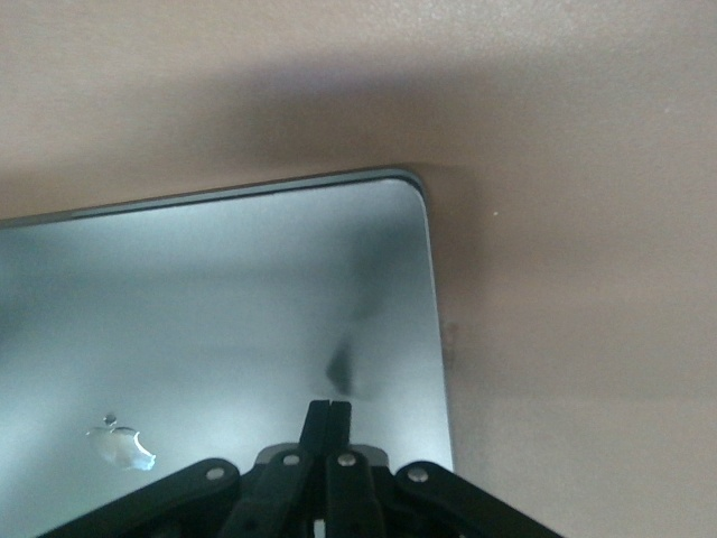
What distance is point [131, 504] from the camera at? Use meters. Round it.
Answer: roughly 0.10 m
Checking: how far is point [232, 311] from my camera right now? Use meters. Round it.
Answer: roughly 0.16 m
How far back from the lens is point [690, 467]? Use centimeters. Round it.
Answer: roughly 17 cm
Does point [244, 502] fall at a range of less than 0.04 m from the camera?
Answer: no
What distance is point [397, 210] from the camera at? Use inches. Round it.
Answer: roughly 5 in
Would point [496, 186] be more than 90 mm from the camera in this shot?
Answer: yes
